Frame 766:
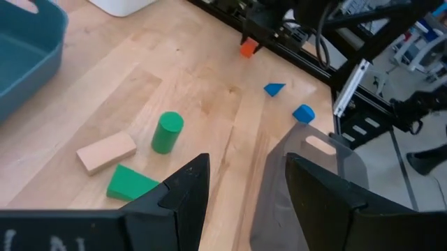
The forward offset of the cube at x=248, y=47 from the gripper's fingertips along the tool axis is 44.4 centimeters.
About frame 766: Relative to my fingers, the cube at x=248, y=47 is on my right.
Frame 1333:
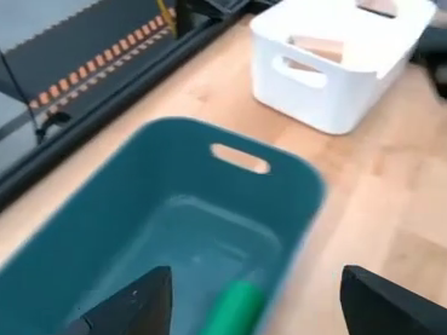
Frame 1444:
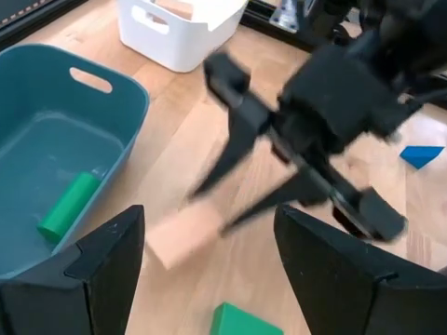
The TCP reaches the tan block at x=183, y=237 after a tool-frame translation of 0.9 centimeters to the left, 5.9 centimeters down and 8.3 centimeters forward.
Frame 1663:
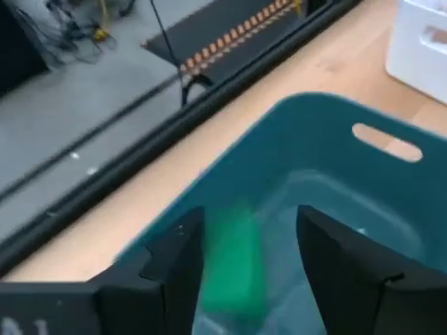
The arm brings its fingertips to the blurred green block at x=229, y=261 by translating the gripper 0.4 centimeters to the left, 7.6 centimeters down and 8.0 centimeters forward.
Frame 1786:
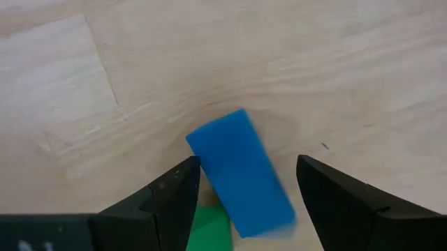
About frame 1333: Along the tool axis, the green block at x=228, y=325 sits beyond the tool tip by 11.5 centimeters.
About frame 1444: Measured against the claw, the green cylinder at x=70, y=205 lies left.
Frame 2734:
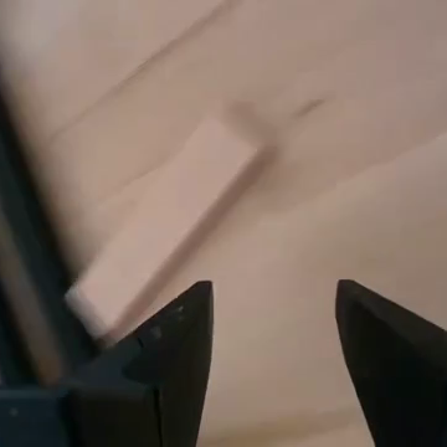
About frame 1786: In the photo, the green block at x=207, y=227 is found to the left of the gripper.
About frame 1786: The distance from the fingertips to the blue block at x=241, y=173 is 0.6 centimeters.
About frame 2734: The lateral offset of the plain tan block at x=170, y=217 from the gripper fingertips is 4.1 centimeters to the left.
